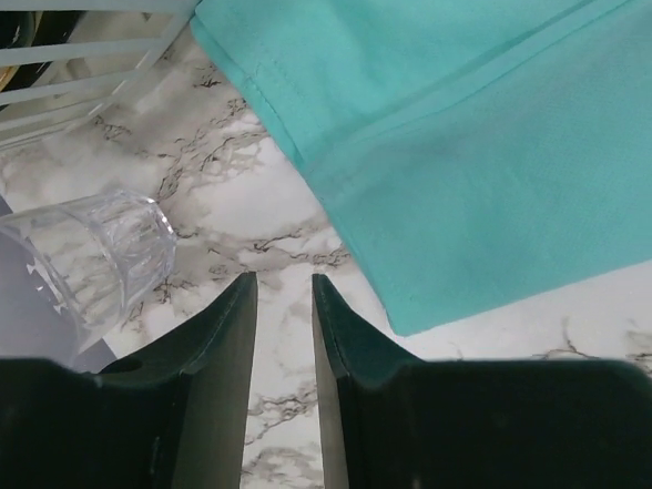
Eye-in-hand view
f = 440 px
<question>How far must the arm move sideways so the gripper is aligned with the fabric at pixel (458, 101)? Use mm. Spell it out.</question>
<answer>right: seventy-three millimetres</answer>
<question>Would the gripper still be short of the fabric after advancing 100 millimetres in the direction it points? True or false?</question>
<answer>false</answer>
